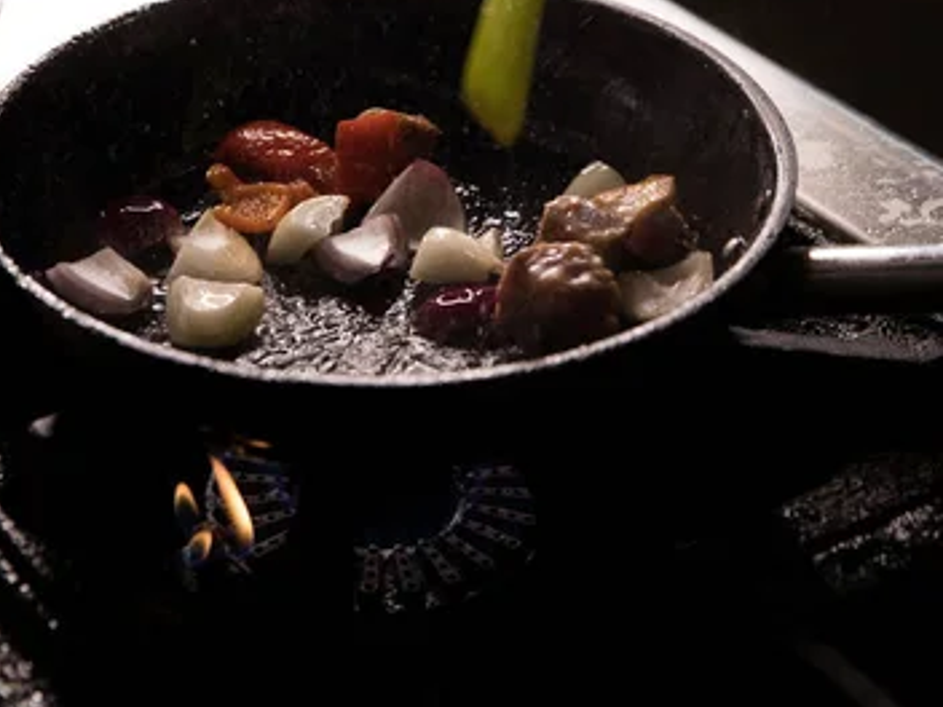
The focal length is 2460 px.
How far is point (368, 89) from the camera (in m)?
0.906
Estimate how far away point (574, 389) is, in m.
0.667
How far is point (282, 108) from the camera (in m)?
0.903
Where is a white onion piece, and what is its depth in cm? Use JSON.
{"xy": [103, 285], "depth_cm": 77.8}
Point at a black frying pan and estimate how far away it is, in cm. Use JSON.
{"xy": [314, 81], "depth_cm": 90.1}
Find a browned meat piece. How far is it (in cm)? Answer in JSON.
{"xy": [622, 223], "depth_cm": 79.1}
